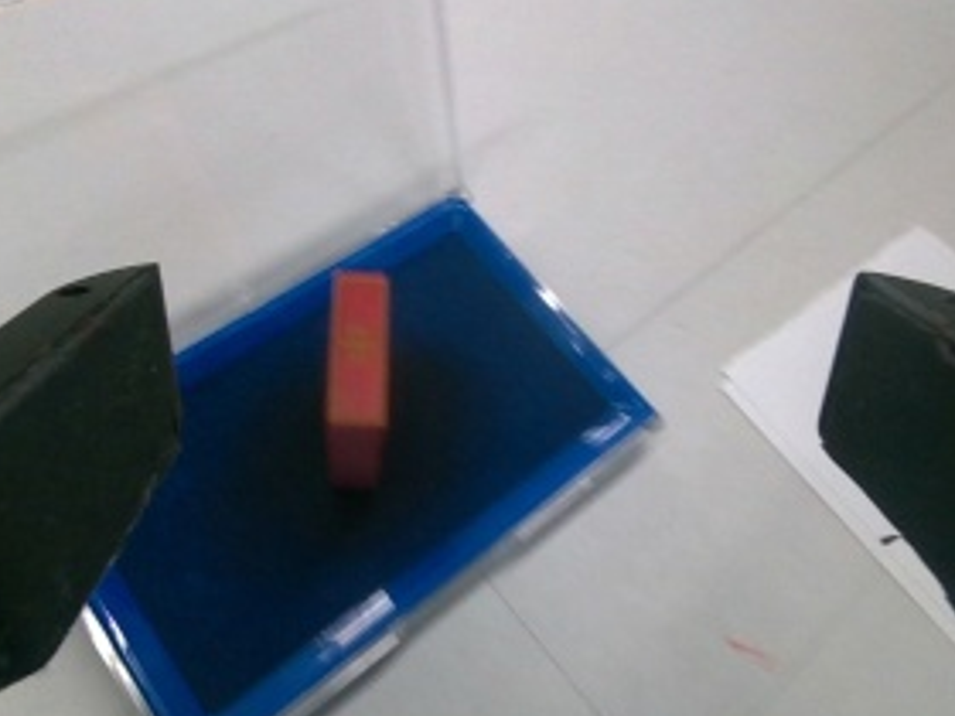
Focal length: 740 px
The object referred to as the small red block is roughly 5 centimetres long.
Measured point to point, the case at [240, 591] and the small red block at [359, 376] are 6 centimetres apart.
